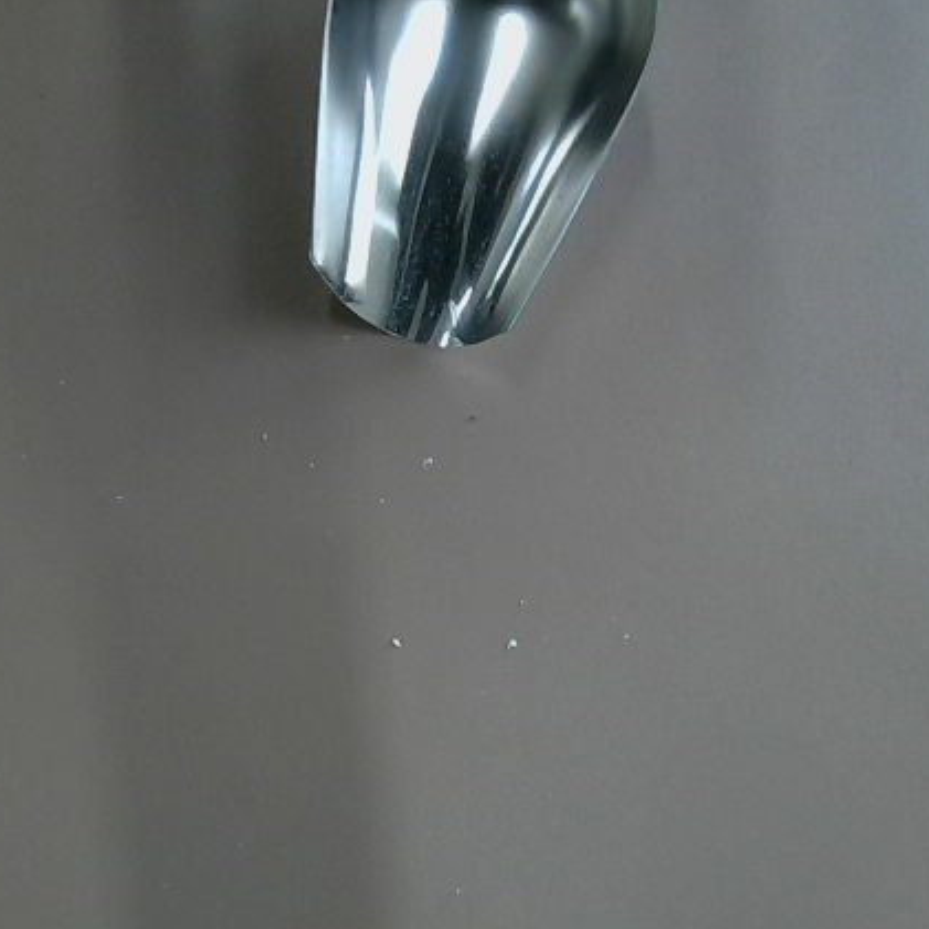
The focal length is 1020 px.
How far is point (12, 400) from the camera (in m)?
0.350
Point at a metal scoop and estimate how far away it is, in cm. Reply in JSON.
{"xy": [475, 142], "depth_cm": 31.6}
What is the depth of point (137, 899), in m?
0.354
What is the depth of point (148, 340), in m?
0.347
